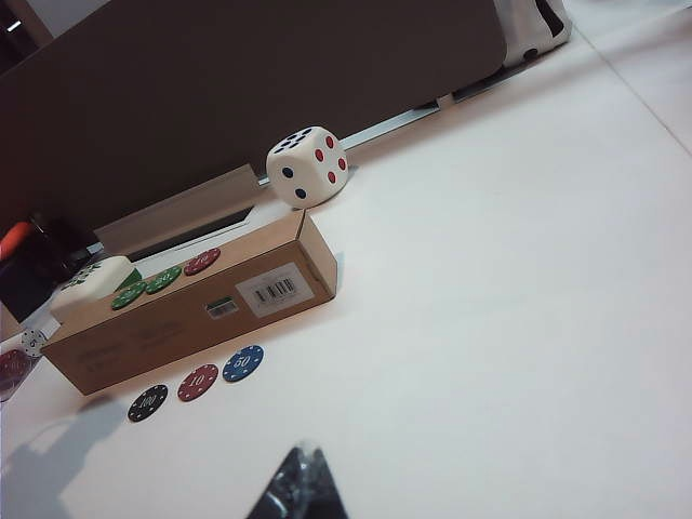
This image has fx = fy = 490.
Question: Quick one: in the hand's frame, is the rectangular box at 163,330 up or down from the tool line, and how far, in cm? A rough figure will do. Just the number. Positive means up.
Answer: -22

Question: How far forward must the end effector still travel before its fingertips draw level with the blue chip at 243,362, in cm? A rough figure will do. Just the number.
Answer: 24

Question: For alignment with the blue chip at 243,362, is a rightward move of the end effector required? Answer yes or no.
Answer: No.

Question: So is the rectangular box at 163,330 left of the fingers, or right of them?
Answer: left

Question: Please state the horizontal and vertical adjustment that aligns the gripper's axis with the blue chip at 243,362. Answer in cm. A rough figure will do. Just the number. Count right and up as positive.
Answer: [-9, -21]

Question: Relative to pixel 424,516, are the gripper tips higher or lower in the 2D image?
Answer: Higher.

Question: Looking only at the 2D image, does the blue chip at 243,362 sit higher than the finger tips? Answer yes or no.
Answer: Yes.

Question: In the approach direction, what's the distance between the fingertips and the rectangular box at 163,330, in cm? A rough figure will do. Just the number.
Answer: 29

